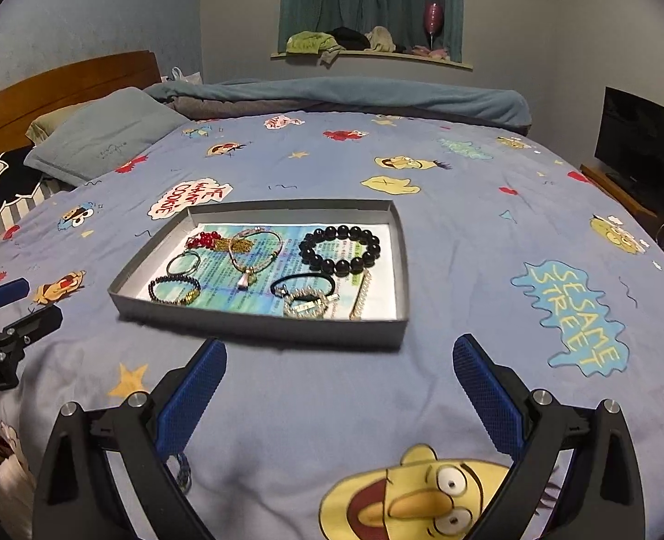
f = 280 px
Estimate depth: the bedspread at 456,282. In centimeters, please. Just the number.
26.6

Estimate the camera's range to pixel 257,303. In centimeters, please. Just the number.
26.0

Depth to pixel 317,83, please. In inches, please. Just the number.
40.2

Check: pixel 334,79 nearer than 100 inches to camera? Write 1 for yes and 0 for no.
1

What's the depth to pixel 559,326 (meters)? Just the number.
0.207

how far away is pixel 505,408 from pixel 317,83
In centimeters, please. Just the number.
127.5

